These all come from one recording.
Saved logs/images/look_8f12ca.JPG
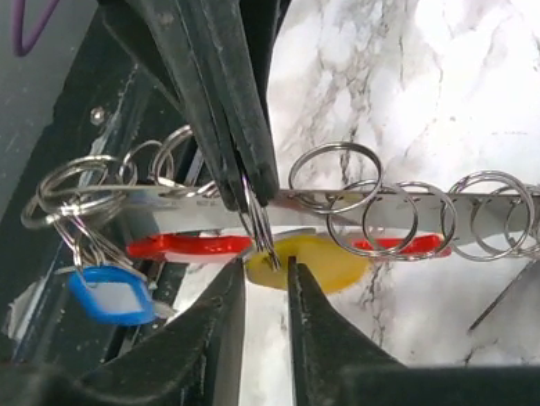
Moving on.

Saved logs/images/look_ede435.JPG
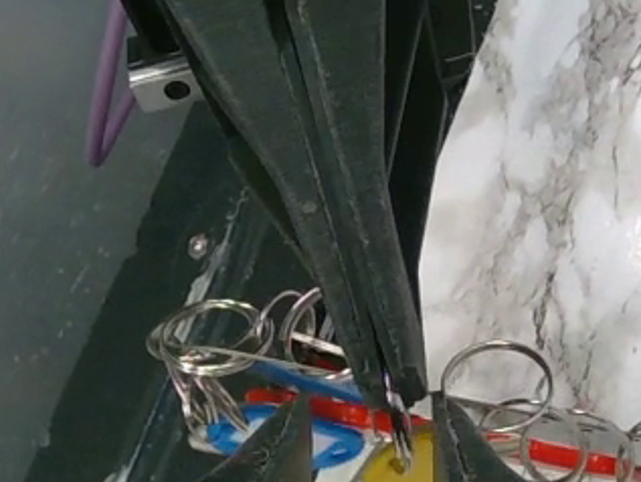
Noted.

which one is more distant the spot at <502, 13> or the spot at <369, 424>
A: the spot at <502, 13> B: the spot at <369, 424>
A

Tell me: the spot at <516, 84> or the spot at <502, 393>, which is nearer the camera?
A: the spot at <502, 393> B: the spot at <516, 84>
A

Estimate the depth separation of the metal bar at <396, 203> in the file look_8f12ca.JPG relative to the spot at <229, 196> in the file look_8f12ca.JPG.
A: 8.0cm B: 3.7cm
B

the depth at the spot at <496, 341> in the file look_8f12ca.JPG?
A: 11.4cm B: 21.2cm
B

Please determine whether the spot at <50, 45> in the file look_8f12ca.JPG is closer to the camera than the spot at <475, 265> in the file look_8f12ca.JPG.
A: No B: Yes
A

